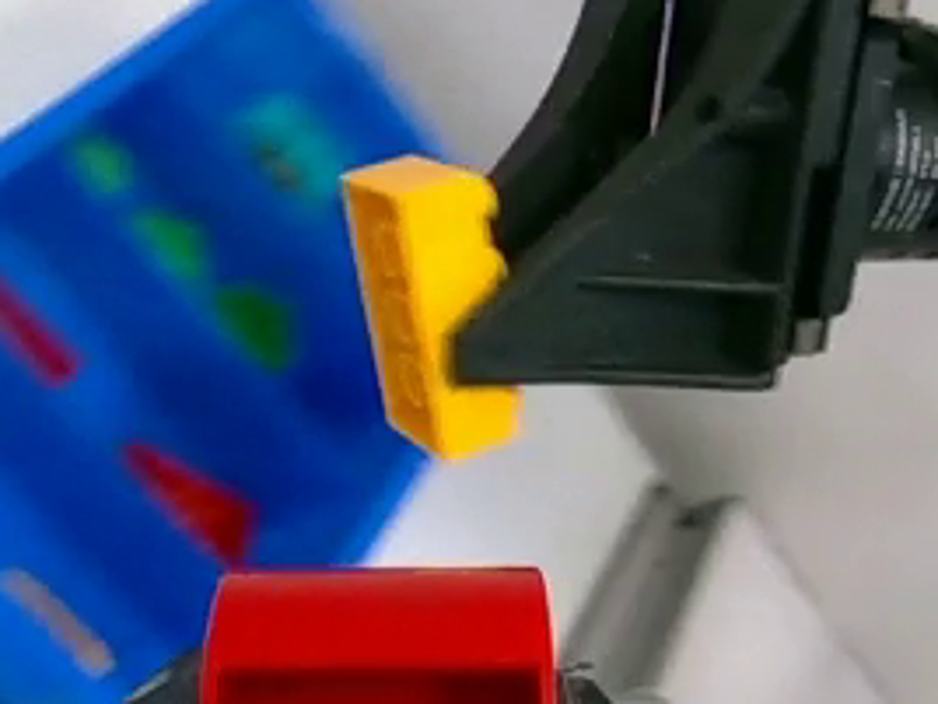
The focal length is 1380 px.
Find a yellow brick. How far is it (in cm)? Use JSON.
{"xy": [421, 215], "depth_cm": 30.3}
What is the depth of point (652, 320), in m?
0.326
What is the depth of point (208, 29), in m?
0.569
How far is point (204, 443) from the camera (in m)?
0.581
